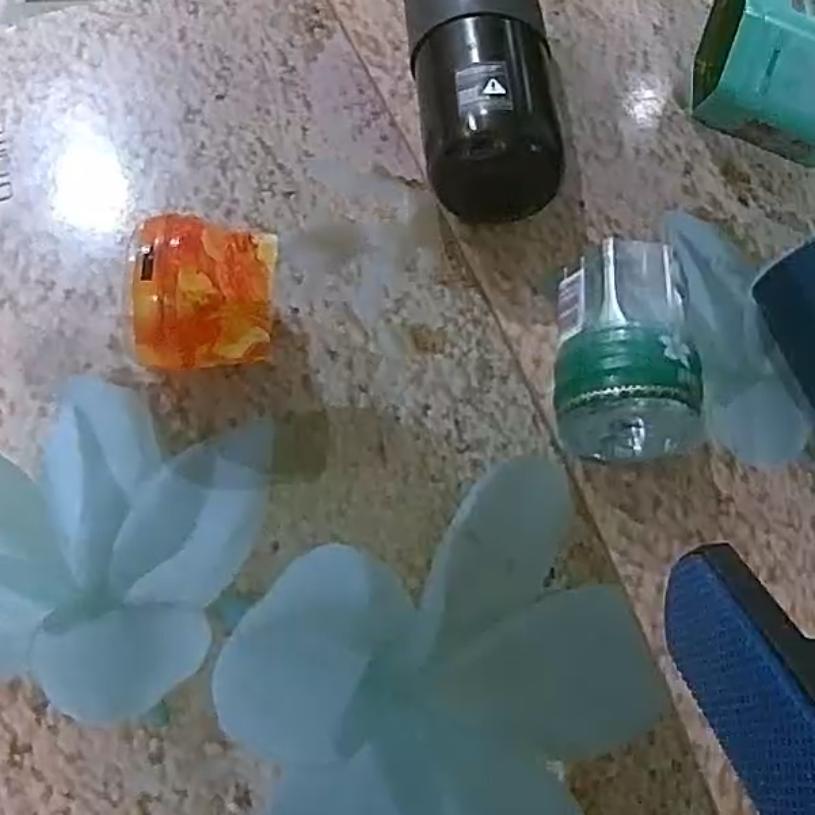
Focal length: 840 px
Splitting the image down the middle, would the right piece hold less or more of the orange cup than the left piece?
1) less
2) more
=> 1
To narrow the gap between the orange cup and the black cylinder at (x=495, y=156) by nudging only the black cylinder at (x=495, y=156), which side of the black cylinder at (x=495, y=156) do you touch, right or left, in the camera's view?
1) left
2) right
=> 2
